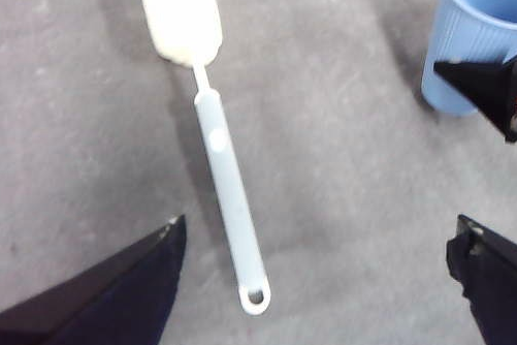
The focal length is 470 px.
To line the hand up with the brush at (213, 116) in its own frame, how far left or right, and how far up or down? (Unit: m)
left 0.081 meters, down 0.036 meters
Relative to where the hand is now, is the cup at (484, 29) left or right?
right
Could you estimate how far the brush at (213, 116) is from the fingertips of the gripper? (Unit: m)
0.237 meters
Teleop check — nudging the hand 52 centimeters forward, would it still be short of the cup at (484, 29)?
no
